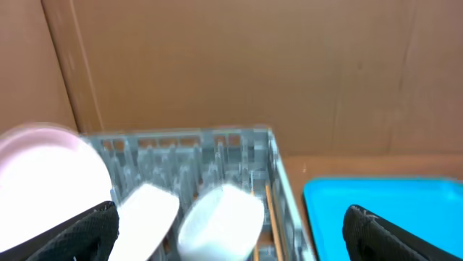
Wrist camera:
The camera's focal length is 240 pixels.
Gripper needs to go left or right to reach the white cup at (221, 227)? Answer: Left.
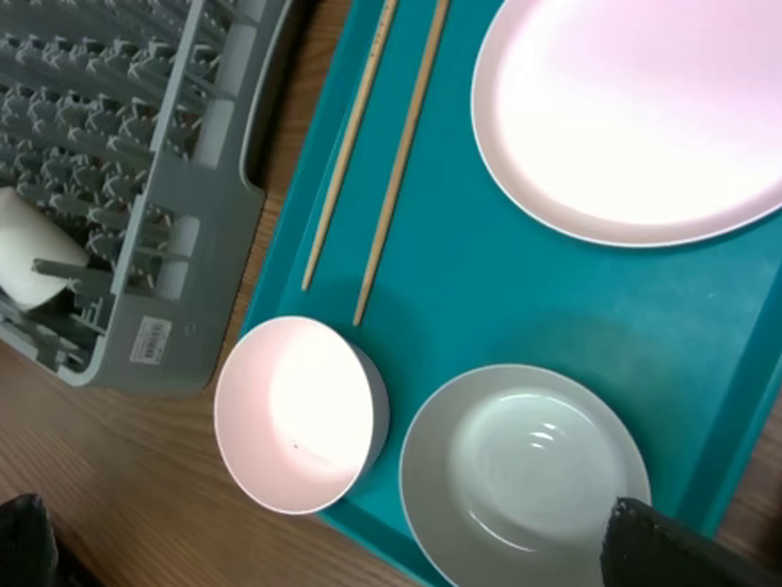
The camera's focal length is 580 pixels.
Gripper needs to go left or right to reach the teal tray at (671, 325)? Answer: Right.
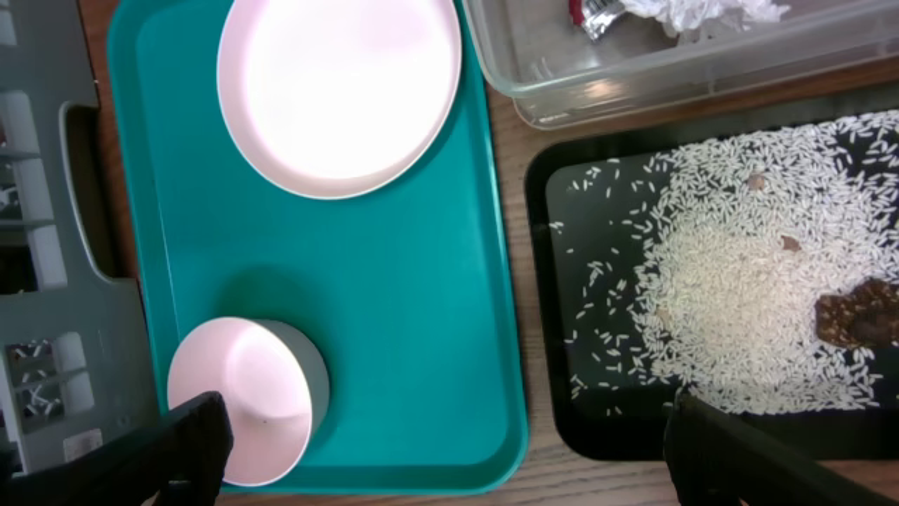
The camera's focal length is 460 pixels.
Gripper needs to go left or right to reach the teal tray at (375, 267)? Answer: Left.
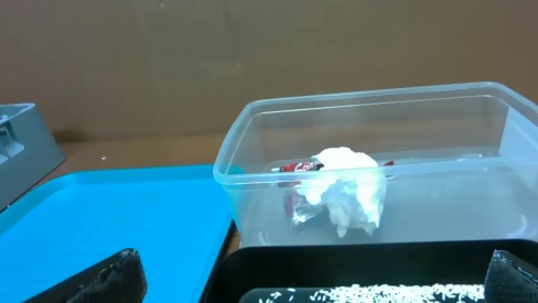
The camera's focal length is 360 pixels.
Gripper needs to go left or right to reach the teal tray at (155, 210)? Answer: Left.
